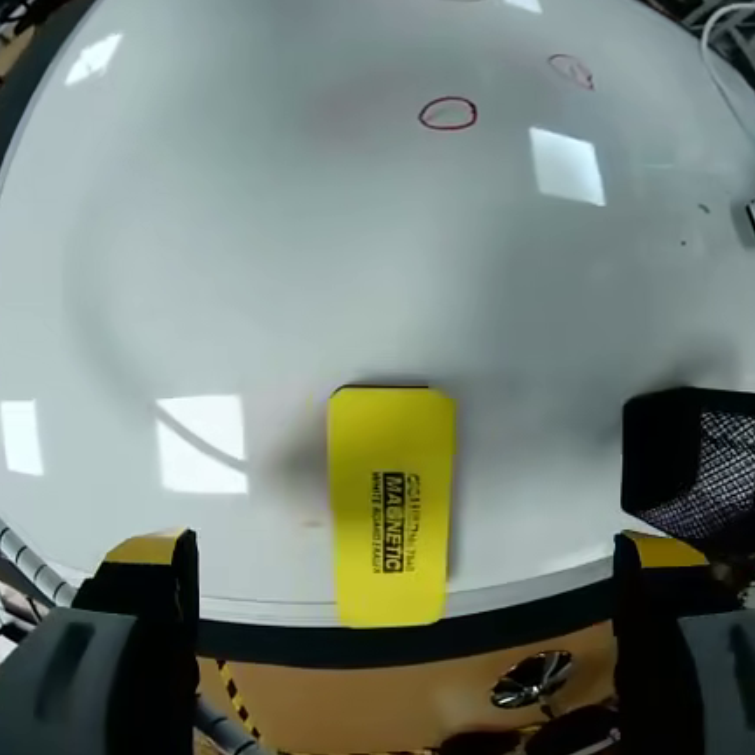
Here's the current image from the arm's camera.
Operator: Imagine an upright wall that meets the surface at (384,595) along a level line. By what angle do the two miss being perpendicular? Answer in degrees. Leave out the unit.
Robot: 3
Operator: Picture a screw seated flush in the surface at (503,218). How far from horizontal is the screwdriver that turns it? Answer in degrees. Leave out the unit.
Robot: 90
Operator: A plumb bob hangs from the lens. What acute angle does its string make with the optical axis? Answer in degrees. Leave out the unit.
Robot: 4
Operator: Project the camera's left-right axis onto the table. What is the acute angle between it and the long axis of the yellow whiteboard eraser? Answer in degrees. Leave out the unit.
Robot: 89
